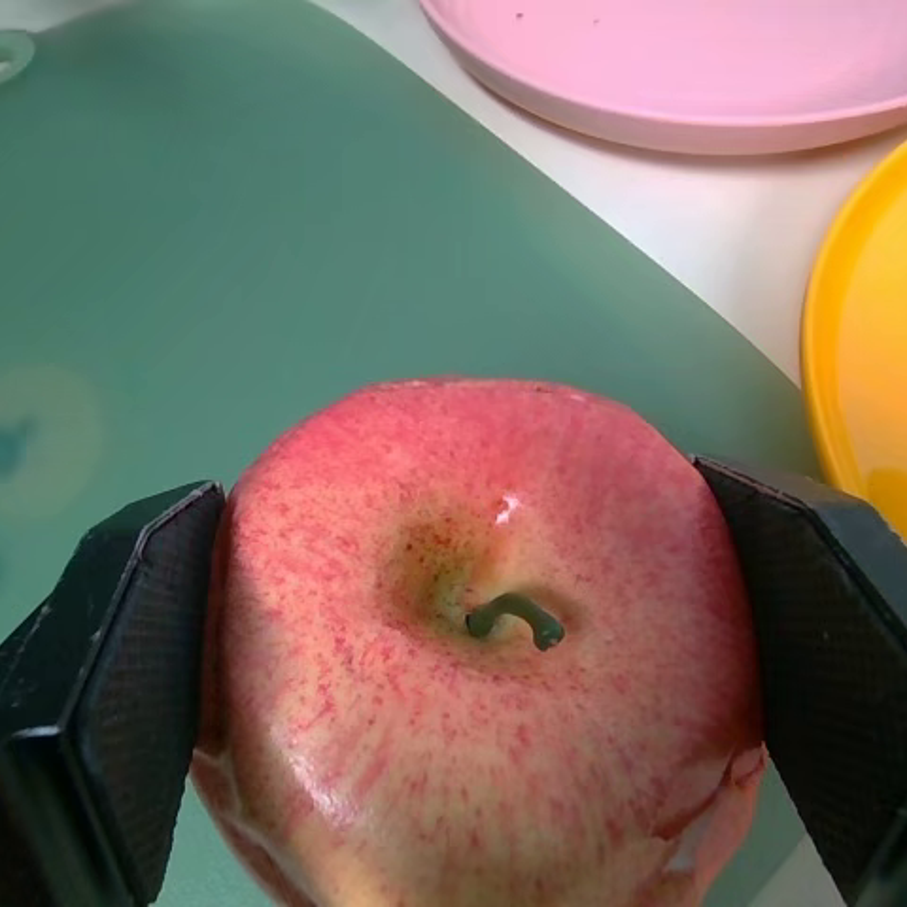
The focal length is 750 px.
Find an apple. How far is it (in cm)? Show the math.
Location: (484, 675)
Edges: (206, 642), (752, 642)
Size in the image = 752 - 206 = 546 px
True size: about 6.0 cm
Depth = focal length * true size / size in the image = 750 * 6.0 / 546 = 8.2 cm
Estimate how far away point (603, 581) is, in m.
0.083
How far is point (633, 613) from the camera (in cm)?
8.0
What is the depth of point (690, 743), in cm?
7.2
